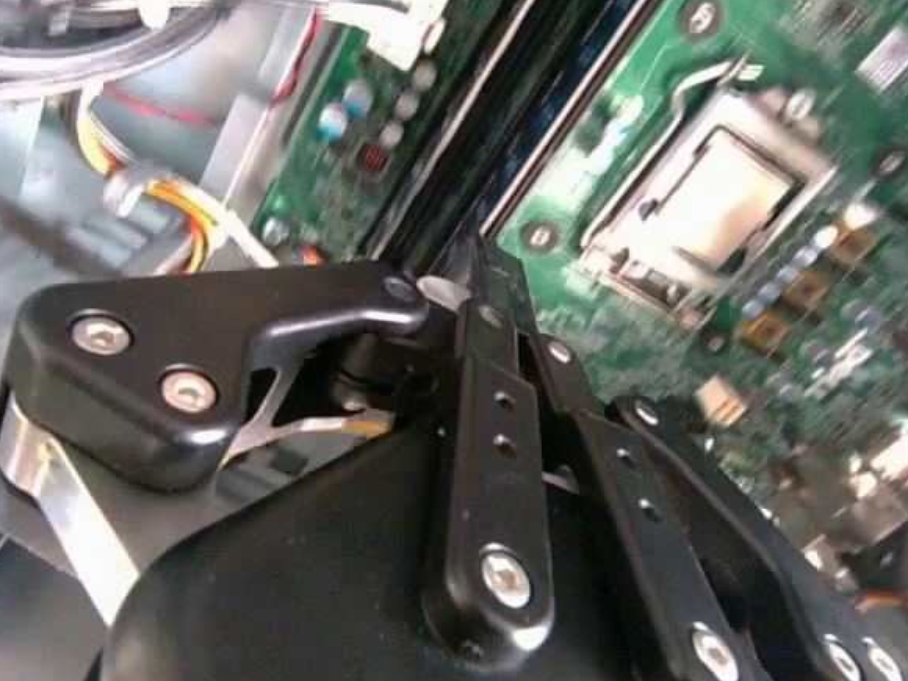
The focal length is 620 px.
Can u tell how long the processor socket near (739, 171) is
2.6 inches
